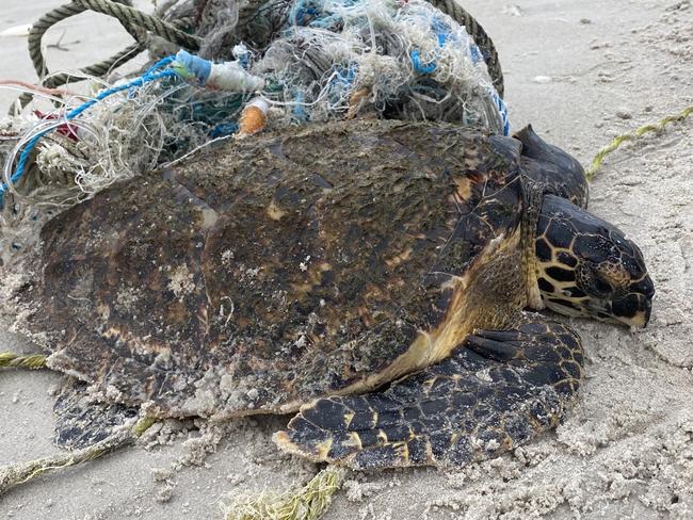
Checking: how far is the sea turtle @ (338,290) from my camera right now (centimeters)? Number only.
69.9
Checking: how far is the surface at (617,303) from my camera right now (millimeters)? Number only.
734
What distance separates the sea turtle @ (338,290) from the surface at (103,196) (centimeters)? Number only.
22.9
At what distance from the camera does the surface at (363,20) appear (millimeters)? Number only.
844
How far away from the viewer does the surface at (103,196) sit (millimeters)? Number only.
792
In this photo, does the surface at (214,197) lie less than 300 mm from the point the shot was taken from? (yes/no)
No.
